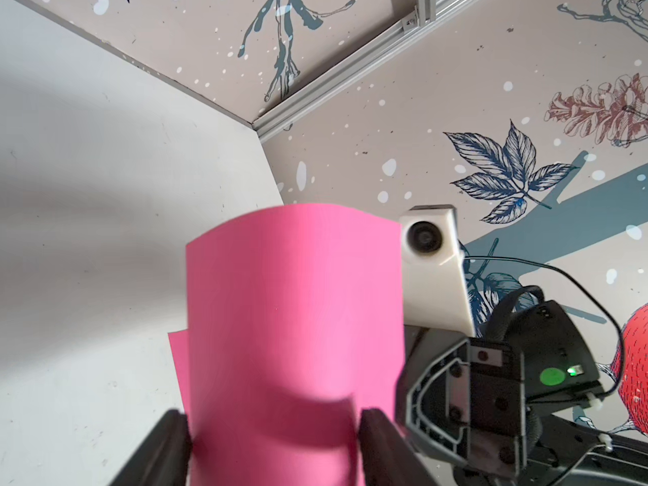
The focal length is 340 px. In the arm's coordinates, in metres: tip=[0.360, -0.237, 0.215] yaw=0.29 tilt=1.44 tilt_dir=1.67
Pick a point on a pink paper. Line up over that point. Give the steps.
Pink paper: at (294, 272)
Going straight down, the gripper lands at: (276, 422)
Offset right in the image ≈ -0.029 m, after correcting for the viewing angle (in raw pixels, the point is right of the landing spot)
Offset up in the image ≈ 0.017 m
Image right, in the arm's axes = (cos(yaw), sin(yaw)) = (cos(0.29), sin(0.29)) = (0.958, 0.286)
Image up, in the arm's axes = (-sin(yaw), cos(yaw)) = (-0.286, 0.958)
Move = offset right · image right + offset up · image up = -0.029 · (0.958, 0.286) + 0.017 · (-0.286, 0.958) = (-0.033, 0.008) m
Goal = tip + move = (0.360, -0.237) + (-0.033, 0.008) = (0.327, -0.229) m
Length of the move = √((-0.033)² + 0.008²) = 0.034 m
Lined up before moving (within 0.02 m)? 0.034 ≥ 0.02, so no
